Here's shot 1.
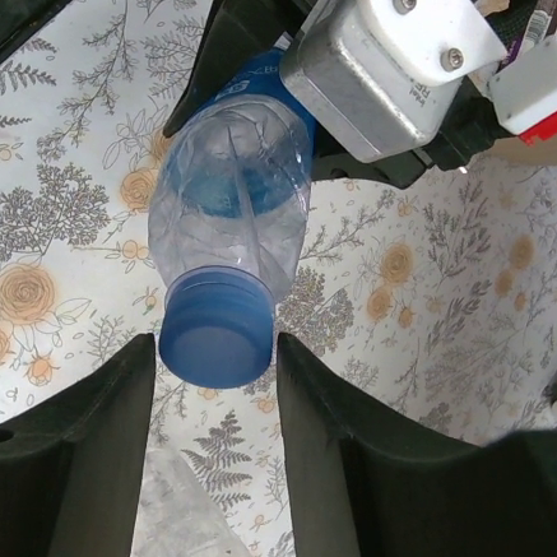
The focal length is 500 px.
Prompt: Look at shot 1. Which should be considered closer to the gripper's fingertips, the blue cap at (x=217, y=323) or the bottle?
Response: the blue cap

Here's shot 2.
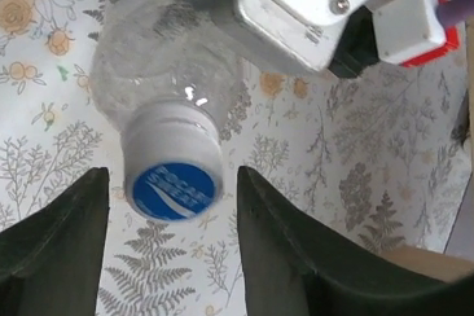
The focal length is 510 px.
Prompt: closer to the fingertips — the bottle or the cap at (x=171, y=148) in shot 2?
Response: the cap

